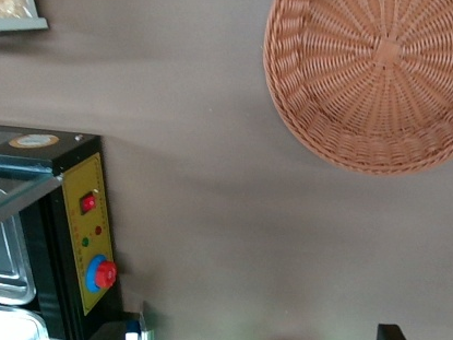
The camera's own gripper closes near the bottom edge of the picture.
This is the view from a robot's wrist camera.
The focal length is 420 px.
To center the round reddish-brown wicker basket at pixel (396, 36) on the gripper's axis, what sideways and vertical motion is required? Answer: right: 15 centimeters, then up: 18 centimeters
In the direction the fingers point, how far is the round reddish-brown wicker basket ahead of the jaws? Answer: 38 centimeters
